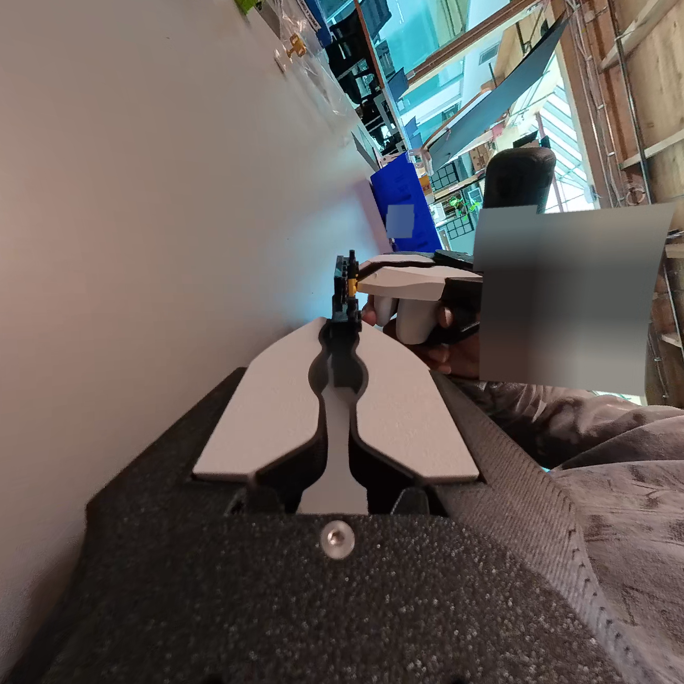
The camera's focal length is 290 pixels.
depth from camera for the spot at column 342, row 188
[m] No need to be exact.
0.42
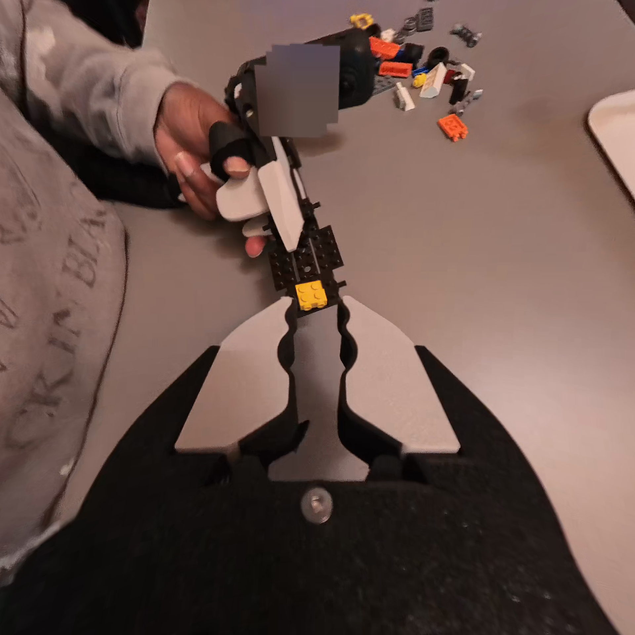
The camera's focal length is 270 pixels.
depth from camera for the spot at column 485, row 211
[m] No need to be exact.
0.23
